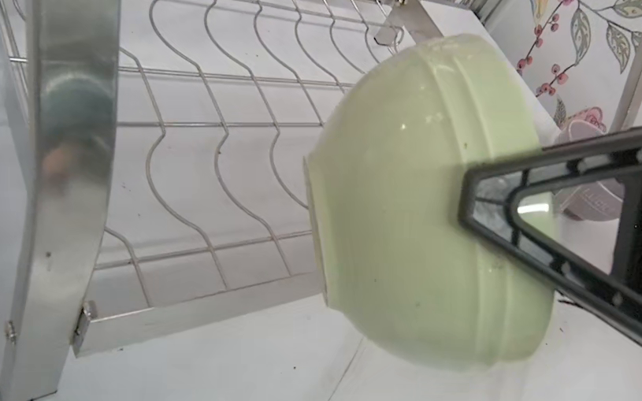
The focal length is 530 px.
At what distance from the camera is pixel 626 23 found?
2.225 feet

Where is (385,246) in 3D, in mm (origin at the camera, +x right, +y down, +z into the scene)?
(21, 13, 159)

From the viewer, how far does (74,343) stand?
234mm

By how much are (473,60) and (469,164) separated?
0.03m

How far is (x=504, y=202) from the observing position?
0.454ft

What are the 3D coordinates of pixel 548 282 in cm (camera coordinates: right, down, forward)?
(6.3, 2.1, 13.7)

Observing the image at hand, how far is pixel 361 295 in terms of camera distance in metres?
0.17

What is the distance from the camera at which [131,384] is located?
28.0 centimetres

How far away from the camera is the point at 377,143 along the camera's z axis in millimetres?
161

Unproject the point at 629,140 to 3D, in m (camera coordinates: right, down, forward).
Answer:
(0.081, -0.015, 0.127)

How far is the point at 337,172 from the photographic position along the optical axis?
0.17 m

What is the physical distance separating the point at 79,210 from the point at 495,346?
0.13 m

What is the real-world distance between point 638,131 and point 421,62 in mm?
67

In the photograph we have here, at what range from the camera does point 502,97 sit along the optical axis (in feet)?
0.50

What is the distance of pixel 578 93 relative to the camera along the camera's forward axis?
29.30 inches
